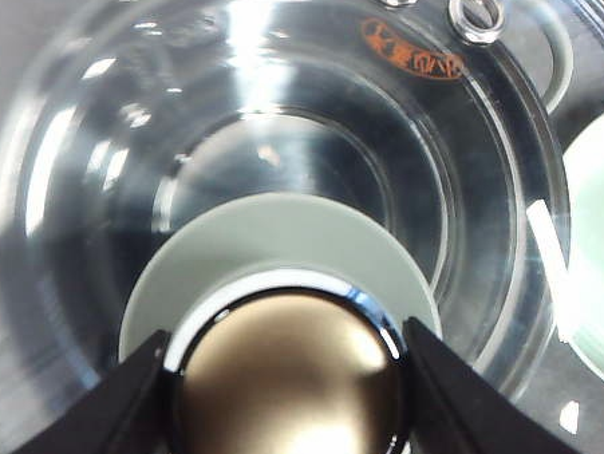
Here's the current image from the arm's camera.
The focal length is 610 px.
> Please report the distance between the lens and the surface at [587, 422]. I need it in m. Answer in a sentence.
The estimated depth of the surface at [587, 422] from the camera is 0.408 m.
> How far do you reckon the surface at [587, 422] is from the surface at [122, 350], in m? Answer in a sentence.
The vector from the surface at [587, 422] to the surface at [122, 350] has a length of 0.384 m.
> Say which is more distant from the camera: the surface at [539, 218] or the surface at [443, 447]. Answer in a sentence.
Comparing the surface at [539, 218] with the surface at [443, 447], the object at greater depth is the surface at [539, 218].
